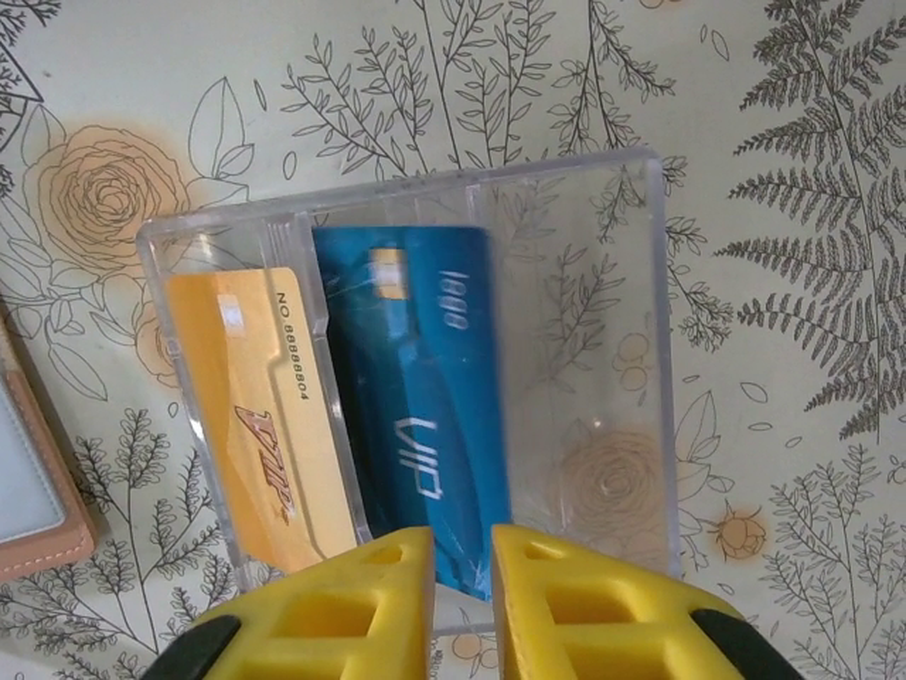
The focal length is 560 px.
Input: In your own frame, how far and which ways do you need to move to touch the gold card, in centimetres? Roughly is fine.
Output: 5 cm to the left, 2 cm up and 5 cm forward.
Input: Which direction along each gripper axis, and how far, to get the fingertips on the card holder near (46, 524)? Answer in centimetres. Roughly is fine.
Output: 12 cm to the left, 4 cm down and 5 cm forward.
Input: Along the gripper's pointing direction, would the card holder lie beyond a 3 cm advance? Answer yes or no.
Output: Yes.
